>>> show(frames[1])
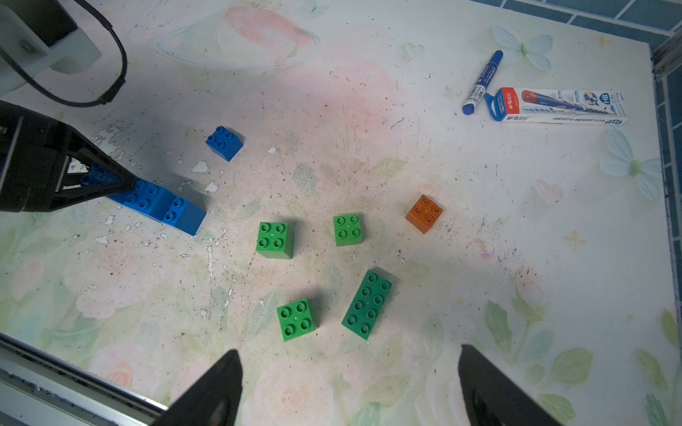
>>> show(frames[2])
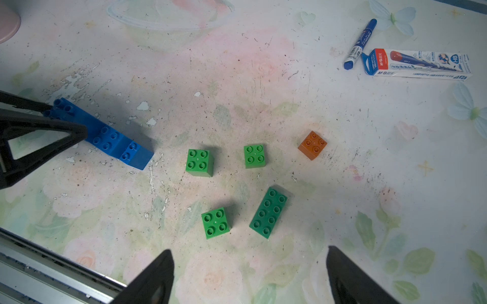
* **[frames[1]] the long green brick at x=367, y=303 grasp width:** 3.2 centimetres.
